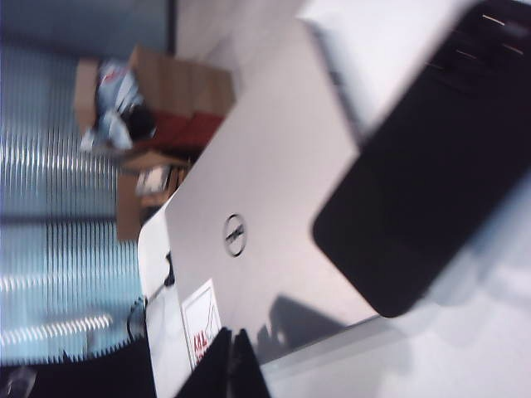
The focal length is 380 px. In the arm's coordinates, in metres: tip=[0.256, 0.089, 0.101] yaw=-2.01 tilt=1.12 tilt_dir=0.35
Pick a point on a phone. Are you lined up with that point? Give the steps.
Phone: pixel (449, 152)
Spot straight below the gripper: (516, 306)
Offset right in the picture ≈ -0.017 m
Offset up in the picture ≈ 0.075 m
Picture right, in the arm's axes = (cos(yaw), sin(yaw)) = (cos(-2.01), sin(-2.01)) = (-0.425, -0.905)
Picture up, in the arm's axes = (-sin(yaw), cos(yaw)) = (0.905, -0.425)
Move = offset right × picture right + offset up × picture up = -0.017 × (-0.425, -0.905) + 0.075 × (0.905, -0.425) = (0.075, -0.016) m
Goal = tip + move = (0.256, 0.089) + (0.075, -0.016) = (0.331, 0.073) m
Distance to move = √(0.075² + (-0.016)²) = 0.077 m
Lined up (within 0.02 m)? 0.077 ≥ 0.02, so no
